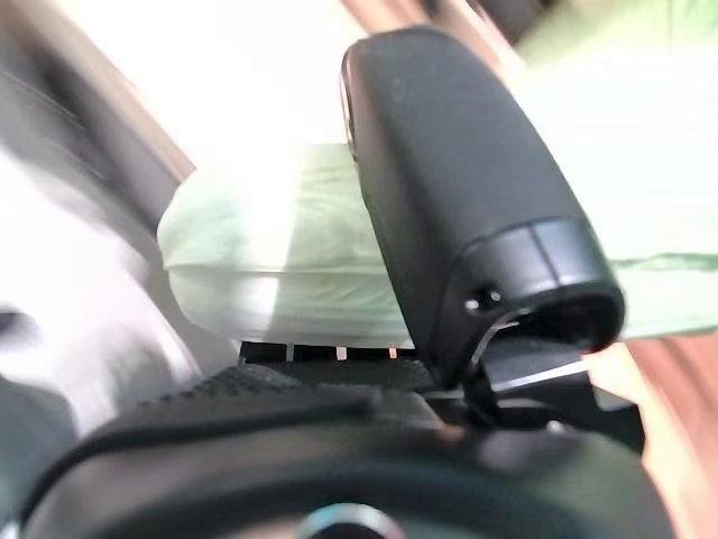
depth at the spot at pixel column 640, row 393 ... 45.3 cm
camera depth of the spot at pixel column 247, row 119 ... 42.5 cm
estimated 3D distance, the spot at pixel column 640, row 393 to the spot at pixel column 305, row 76 ... 61.9 cm
range to the spot at pixel column 270, row 122 ... 43.5 cm
the spot at pixel column 292, row 109 camera distance ... 44.8 cm
range to the spot at pixel column 305, row 76 ... 46.5 cm
